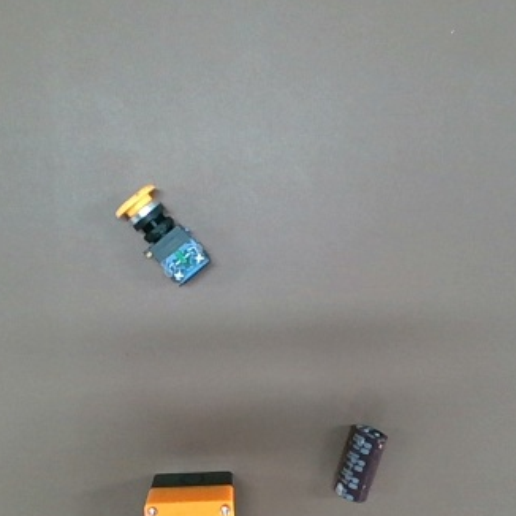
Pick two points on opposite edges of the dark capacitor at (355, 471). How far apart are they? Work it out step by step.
Physical span ~ 6.7 cm
Endpoints: (346, 500), (370, 428)
Apparent span = sqrt((370 - 346)**2 + (500 - 428)**2) = 76 px
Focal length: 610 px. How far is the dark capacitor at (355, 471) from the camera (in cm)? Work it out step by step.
Depth = focal length * physical span / apparent span = 610 * 6.7 / 76 = 53.8 cm
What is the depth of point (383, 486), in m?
0.556
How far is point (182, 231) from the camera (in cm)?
48.6
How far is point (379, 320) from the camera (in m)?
0.529
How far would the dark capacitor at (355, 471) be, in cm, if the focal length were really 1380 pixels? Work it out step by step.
Depth = focal length * physical span / apparent span = 1380 * 6.7 / 76 = 121.7 cm
